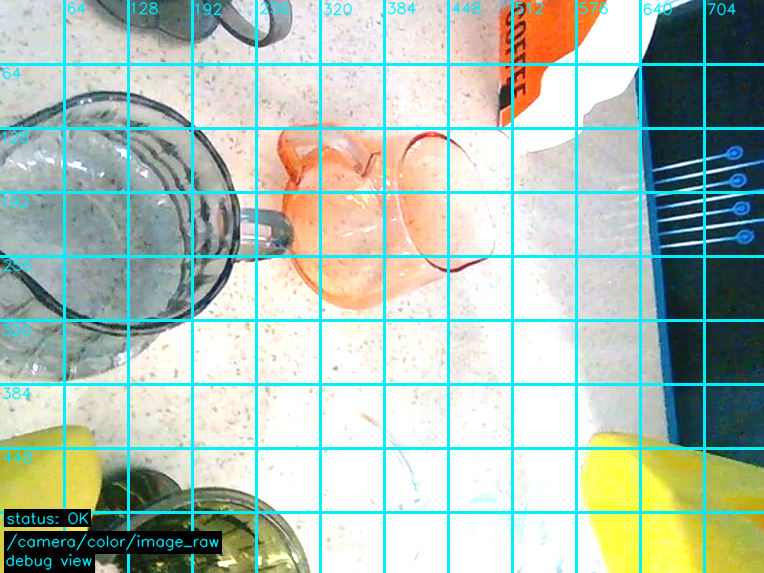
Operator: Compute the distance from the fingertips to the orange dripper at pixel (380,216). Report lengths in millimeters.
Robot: 191mm.
